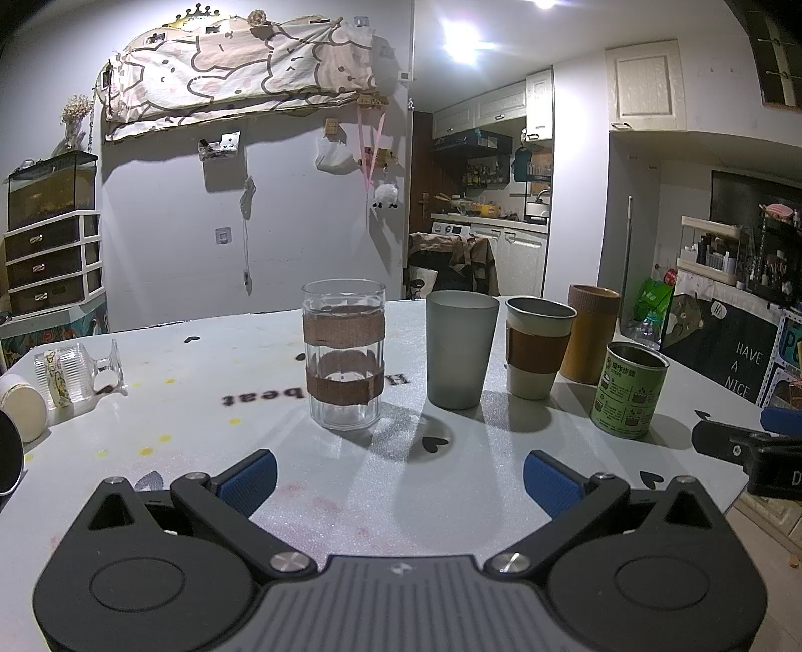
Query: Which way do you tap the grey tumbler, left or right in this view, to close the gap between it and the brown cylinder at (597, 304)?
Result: Right.
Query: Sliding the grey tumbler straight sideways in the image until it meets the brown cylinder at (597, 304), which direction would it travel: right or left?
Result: Right.
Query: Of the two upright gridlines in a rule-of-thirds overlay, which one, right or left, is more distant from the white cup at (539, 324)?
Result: Left.
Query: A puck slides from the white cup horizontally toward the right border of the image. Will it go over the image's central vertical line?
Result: No.
